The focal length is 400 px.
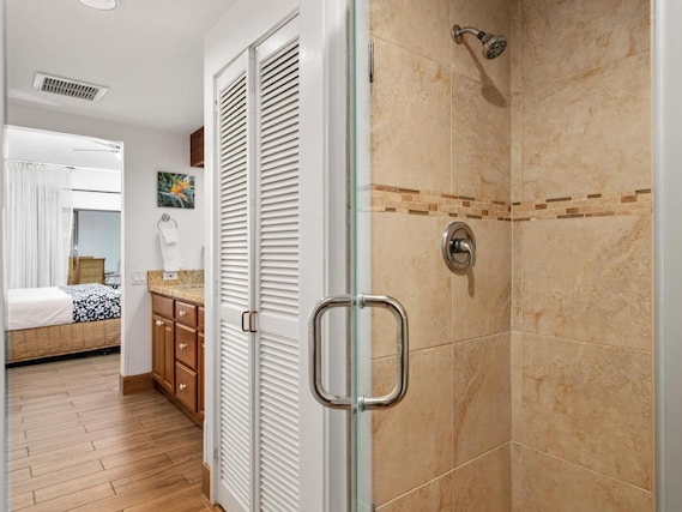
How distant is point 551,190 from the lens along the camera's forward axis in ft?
3.91

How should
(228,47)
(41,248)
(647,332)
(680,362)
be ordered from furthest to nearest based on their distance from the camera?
(41,248) → (228,47) → (647,332) → (680,362)

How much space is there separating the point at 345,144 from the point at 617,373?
37.7 inches

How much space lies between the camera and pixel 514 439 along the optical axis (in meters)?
1.29

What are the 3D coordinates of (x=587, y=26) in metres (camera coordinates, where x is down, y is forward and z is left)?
(-0.65, 1.09, -0.70)

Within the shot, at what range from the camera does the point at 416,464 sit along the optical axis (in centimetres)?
104

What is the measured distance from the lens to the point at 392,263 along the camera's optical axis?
3.29ft

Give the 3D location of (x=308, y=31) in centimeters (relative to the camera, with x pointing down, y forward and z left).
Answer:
(-63, 111, 9)

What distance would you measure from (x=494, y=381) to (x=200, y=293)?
81.0 inches

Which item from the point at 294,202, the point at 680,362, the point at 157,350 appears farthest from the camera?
the point at 157,350

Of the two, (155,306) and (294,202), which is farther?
(155,306)

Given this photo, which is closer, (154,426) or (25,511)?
(25,511)

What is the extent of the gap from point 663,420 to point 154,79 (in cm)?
299

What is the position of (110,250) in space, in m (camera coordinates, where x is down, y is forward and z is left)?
(-0.10, 6.84, 3.90)

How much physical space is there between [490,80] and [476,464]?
118cm

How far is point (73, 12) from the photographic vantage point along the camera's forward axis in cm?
185

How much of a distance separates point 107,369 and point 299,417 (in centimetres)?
354

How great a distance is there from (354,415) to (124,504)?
1630 millimetres

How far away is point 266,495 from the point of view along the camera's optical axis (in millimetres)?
1517

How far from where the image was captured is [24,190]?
16.2 ft

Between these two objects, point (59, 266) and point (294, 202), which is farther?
point (59, 266)

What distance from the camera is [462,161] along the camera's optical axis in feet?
3.78

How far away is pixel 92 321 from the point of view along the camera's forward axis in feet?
14.3
